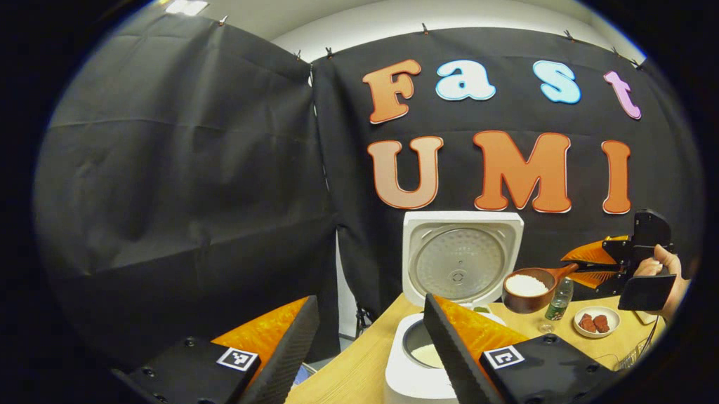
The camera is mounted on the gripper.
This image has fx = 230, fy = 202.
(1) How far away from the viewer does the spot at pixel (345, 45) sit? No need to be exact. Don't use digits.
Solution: One hundred five centimetres.
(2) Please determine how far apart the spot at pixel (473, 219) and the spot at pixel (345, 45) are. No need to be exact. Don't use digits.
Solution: One hundred thirty-five centimetres.
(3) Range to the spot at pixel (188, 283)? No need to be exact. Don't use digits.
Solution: Forty-seven centimetres.
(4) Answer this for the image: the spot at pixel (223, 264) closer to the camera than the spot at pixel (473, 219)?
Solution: Nope.
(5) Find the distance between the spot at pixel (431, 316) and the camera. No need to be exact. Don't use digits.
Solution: Twelve centimetres.
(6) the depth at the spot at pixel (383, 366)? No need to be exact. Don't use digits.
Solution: Forty-one centimetres.
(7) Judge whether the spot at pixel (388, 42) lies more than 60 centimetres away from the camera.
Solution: Yep.
